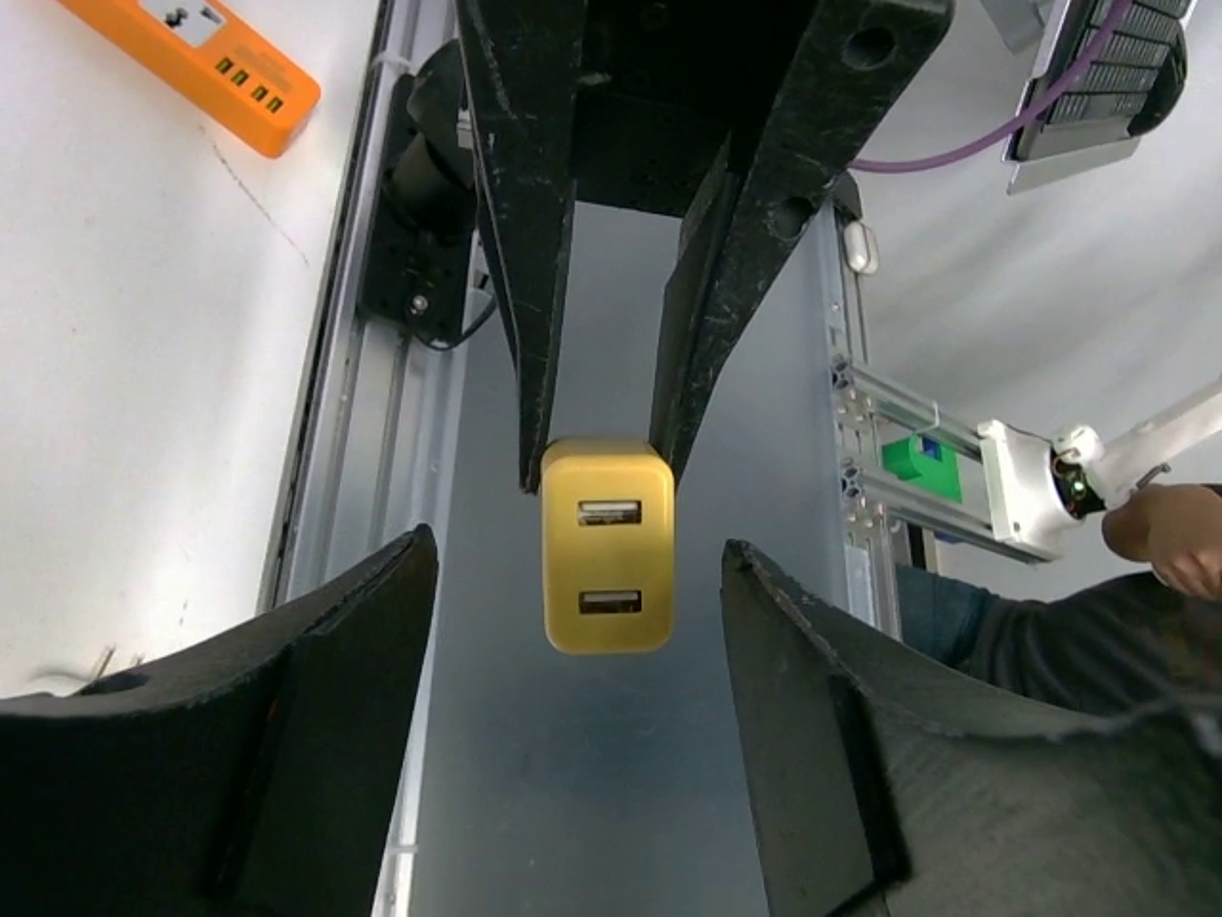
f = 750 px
Question: How far should the jaws open to grab the yellow USB charger at column 608, row 488, in centimeters? Number only.
Answer: 2.5

Question: how big is the yellow USB charger at column 608, row 488 lengthwise
I need it in centimeters. Number only.
Answer: 4.2

Question: How far is the yellow USB charger at column 608, row 488 from me, looking through this camera, in centimeters? Number only.
Answer: 14.3

